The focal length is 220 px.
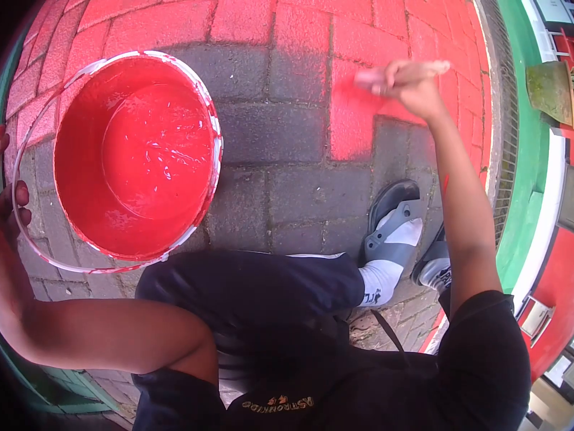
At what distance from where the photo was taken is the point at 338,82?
337 millimetres

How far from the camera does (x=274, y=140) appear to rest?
1.125ft

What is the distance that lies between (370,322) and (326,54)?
727mm

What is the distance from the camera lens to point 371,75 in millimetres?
276

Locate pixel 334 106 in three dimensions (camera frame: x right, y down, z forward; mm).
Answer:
(82, -194, 352)

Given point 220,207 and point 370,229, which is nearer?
point 220,207

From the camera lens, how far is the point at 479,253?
0.233m

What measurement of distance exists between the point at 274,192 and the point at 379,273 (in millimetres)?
245

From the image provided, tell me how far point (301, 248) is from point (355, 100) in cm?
30.1

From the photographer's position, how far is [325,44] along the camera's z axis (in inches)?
12.10

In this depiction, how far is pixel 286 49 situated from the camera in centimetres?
29.5

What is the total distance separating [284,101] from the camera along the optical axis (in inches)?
12.94

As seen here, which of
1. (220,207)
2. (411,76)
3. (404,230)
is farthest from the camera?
(404,230)

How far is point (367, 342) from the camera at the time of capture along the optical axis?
2.091ft

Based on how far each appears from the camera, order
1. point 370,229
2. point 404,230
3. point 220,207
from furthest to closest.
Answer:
1. point 370,229
2. point 404,230
3. point 220,207

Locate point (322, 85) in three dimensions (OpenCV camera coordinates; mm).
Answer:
(57, -226, 332)

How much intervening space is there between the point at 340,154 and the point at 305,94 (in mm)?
127

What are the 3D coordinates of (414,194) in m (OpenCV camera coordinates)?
(0.268, -0.045, 0.410)

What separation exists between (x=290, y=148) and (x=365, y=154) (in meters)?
0.153

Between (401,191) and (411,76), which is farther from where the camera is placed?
(401,191)

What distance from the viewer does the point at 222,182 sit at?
345mm

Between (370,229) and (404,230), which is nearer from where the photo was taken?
(404,230)

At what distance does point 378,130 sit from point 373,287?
307mm
